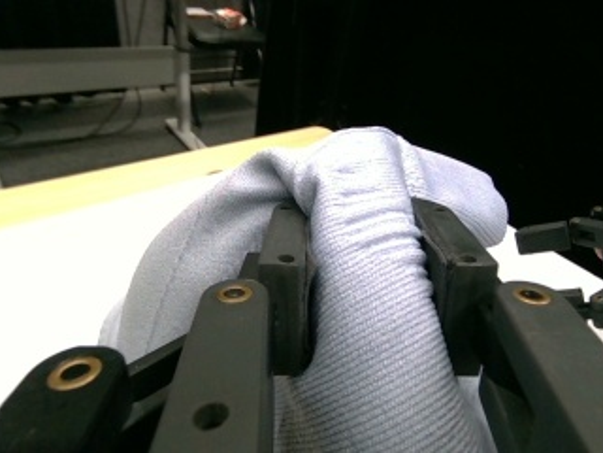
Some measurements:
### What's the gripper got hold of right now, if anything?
Light blue fabric

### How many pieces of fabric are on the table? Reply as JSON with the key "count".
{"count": 1}

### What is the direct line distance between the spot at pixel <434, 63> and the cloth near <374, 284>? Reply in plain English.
~1308 mm

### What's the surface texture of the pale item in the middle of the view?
Ribbed knit

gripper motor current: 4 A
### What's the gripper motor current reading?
The gripper motor current is 4 A.

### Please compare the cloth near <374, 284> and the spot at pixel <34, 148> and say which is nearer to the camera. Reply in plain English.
The cloth near <374, 284> is the nearer one.

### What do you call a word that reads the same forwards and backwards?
A palindrome

